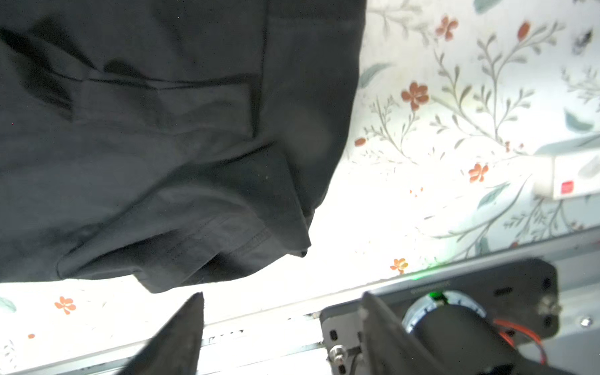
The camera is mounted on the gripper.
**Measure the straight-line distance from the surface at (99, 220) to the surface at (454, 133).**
Approximately 29.1 cm.

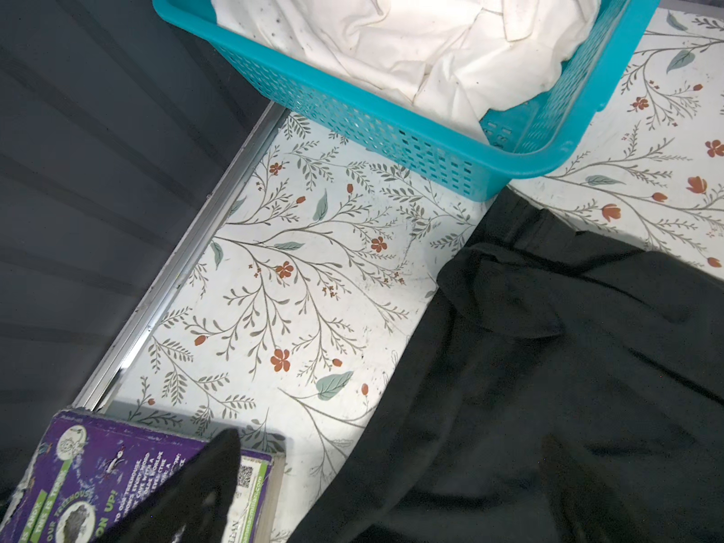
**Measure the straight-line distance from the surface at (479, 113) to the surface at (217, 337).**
Approximately 30.8 cm.

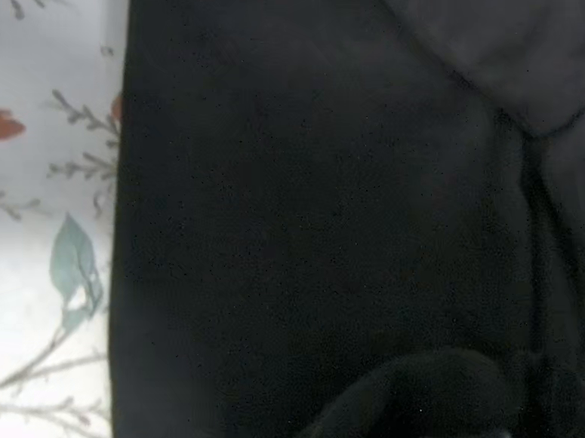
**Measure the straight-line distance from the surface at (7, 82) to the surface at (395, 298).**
Approximately 11.3 cm.

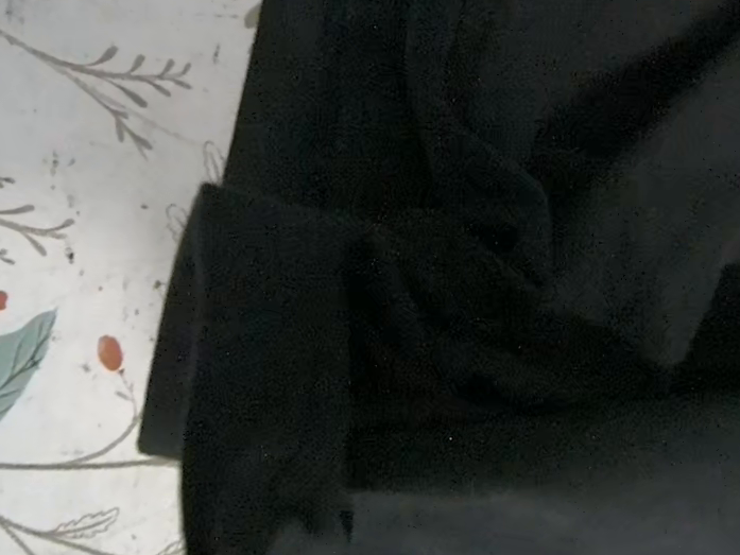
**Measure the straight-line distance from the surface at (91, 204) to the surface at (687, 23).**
Approximately 14.4 cm.

